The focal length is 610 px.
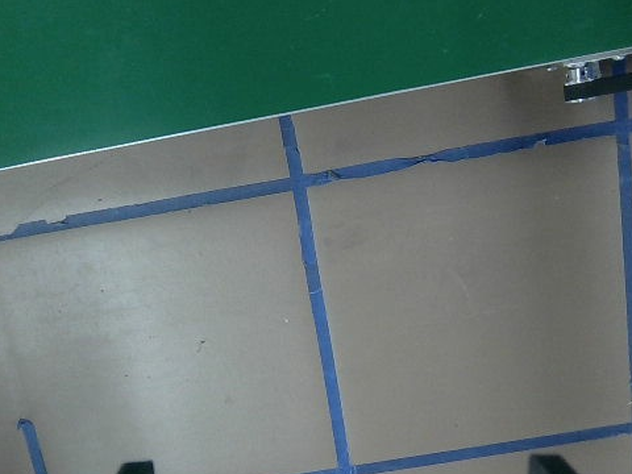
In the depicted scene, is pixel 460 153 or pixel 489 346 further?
pixel 489 346

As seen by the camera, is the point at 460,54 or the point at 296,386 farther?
the point at 296,386

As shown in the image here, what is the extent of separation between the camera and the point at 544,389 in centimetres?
48.9

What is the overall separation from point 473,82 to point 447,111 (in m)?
0.03

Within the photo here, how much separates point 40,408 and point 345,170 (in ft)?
1.00

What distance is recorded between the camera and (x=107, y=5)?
360 mm

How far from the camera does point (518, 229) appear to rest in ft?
1.52

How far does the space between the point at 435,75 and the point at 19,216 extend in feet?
1.02

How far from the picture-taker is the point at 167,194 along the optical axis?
44.9 centimetres

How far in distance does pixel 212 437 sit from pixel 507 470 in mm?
242

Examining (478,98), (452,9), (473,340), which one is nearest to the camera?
(452,9)

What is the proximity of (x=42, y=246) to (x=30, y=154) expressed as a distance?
0.10m

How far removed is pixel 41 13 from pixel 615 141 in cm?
39.6

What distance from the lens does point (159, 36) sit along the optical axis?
0.36 m

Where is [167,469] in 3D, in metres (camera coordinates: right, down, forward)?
(-0.121, 0.190, 0.492)

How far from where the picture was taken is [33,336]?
466 millimetres

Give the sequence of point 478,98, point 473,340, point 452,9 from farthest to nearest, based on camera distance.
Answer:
point 473,340, point 478,98, point 452,9

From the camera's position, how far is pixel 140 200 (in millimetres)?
449

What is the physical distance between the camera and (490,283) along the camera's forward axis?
1.546 feet

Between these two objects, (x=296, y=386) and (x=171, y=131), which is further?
(x=296, y=386)

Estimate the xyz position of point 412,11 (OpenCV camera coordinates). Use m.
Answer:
(0.057, -0.132, 0.365)

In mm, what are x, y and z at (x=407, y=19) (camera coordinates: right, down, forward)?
(54, -128, 365)

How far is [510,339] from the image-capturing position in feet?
1.58
